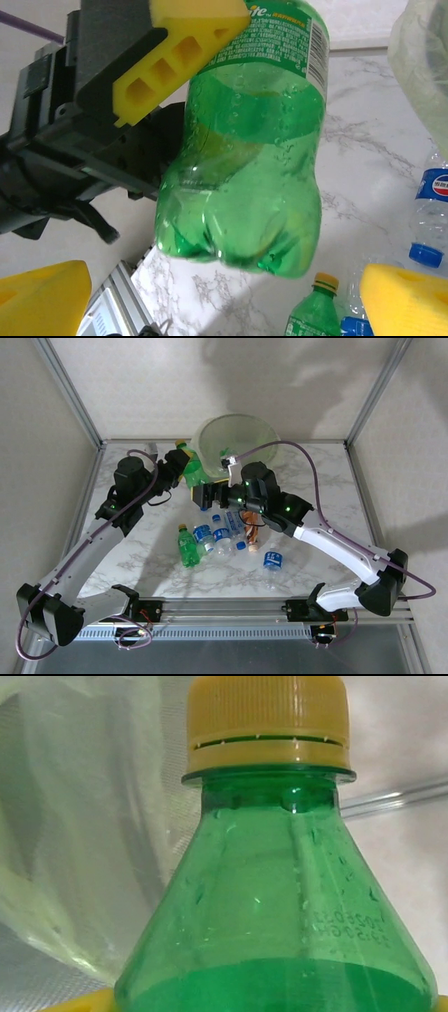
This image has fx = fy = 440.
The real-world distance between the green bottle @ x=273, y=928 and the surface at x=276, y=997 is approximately 0.010 m.
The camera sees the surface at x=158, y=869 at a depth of 0.173 m.
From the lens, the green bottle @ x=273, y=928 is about 0.065 m away.
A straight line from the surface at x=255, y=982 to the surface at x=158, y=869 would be 0.115 m long.
